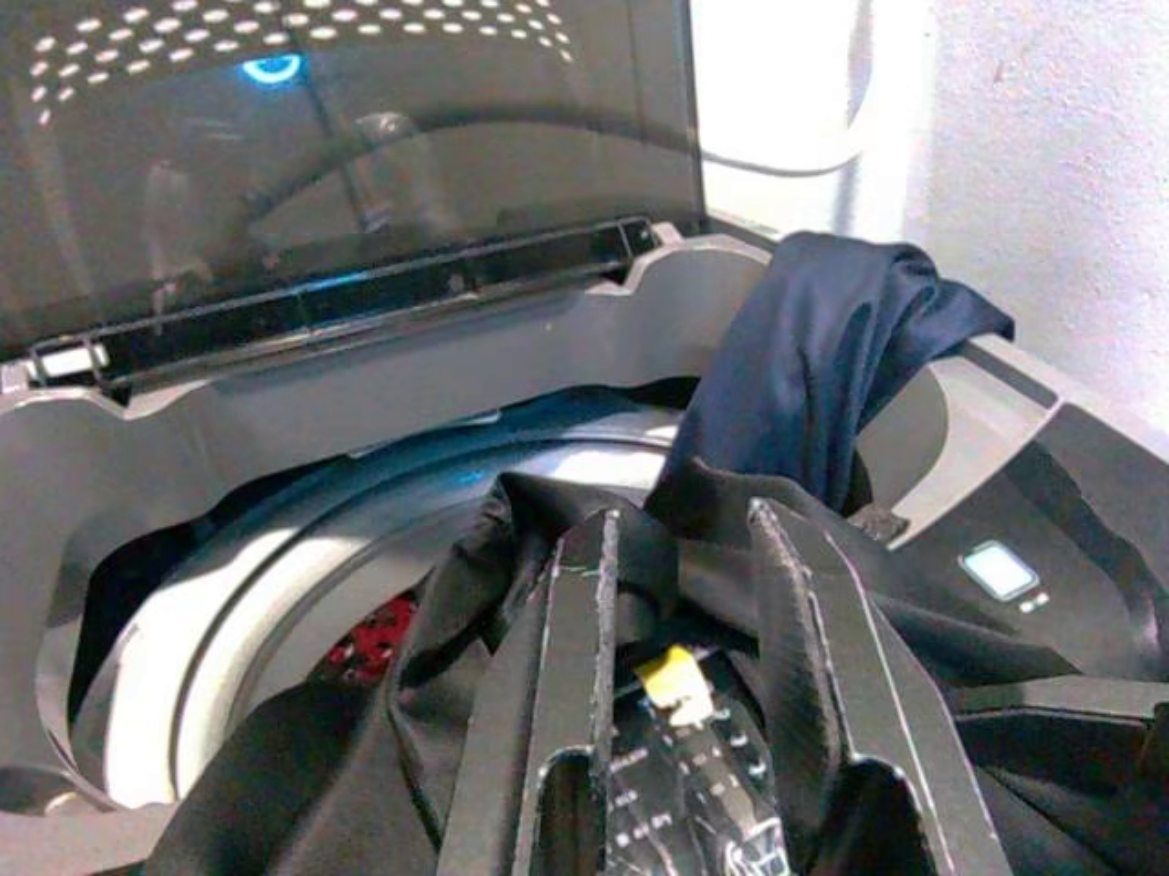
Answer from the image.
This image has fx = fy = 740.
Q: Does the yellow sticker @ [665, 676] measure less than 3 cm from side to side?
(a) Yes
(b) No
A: a
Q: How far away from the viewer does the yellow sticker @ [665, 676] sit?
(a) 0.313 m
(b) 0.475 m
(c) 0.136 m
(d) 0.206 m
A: d
